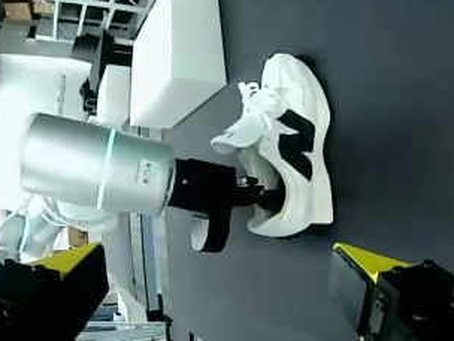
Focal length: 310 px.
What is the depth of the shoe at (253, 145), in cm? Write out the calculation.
Physical size ≈ 16.0 cm
Opposite edges: (214, 147), (323, 144)
Size in the image = √((323 − 214)² + (147 − 144)²) = 109 px
Depth = focal length × physical size ÷ size in the image = 310 × 16.0 ÷ 109 = 45.5 cm
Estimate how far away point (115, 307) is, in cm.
322.5
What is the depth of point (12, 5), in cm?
378.1
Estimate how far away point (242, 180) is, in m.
0.40
